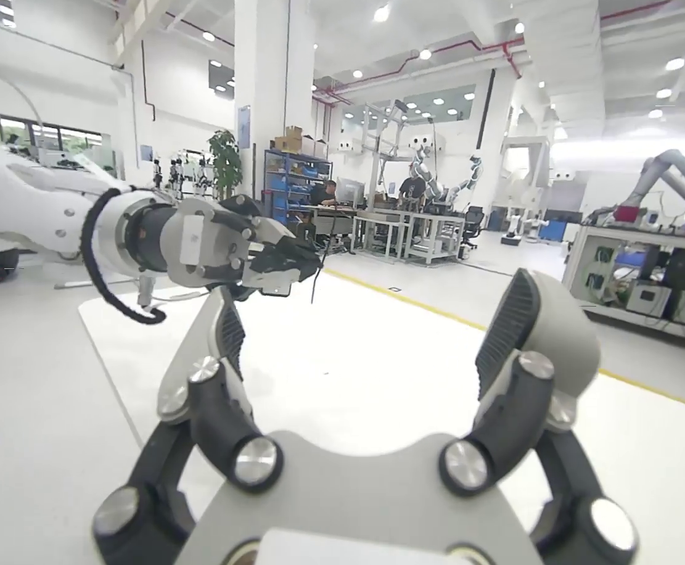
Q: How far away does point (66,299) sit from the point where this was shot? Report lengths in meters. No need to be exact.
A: About 2.10 m
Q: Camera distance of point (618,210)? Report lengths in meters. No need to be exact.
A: About 2.50 m
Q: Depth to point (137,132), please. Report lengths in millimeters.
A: About 6277 mm
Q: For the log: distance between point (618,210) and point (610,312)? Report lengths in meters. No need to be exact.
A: About 1.03 m
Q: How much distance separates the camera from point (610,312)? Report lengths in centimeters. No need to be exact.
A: About 244 cm
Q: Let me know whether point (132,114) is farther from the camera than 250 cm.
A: Yes
